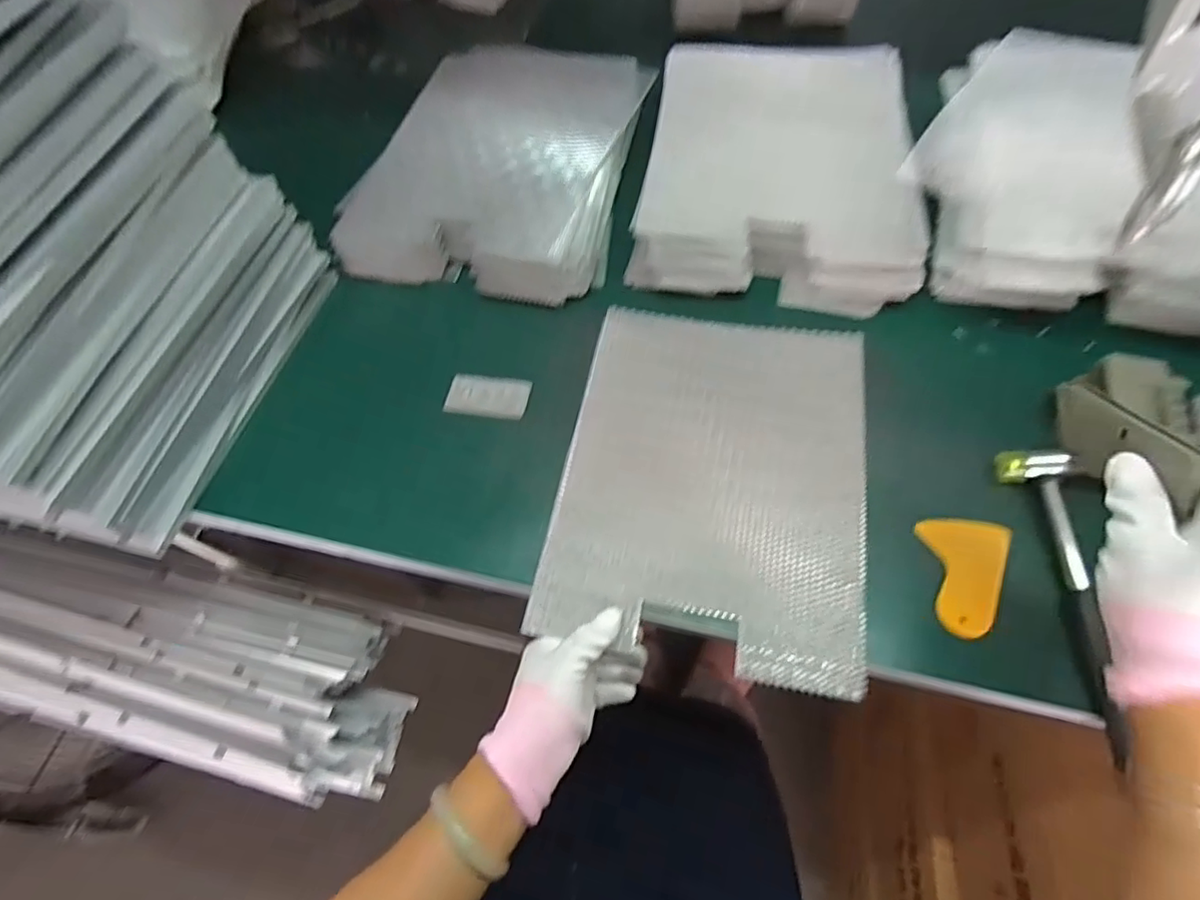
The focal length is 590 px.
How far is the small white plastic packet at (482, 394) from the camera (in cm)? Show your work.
Opposite edges: (447, 391), (528, 401)
Actual size ≈ 7.9 cm
Size in pixels = √((528 − 447)² + (401 − 391)²) = 82 px
Distance from the camera = focal length × actual size / size in pixels = 590 × 7.9 / 82 = 56.8 cm
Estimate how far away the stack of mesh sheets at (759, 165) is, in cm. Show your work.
Opposite edges: (631, 224), (929, 224)
Actual size ≈ 32.2 cm
Size in pixels = 929 − 631 = 298 px
Distance from the camera = focal length × actual size / size in pixels = 590 × 32.2 / 298 = 63.8 cm
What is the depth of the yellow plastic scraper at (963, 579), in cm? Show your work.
Opposite edges: (962, 519), (962, 639)
Actual size ≈ 9.3 cm
Size in pixels = 639 − 519 = 120 px
Distance from the camera = focal length × actual size / size in pixels = 590 × 9.3 / 120 = 45.7 cm
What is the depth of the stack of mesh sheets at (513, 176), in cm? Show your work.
Opposite edges: (343, 270), (656, 71)
Actual size ≈ 42.8 cm
Size in pixels = √((656 − 343)² + (270 − 71)²) = 371 px
Distance from the camera = focal length × actual size / size in pixels = 590 × 42.8 / 371 = 68.1 cm
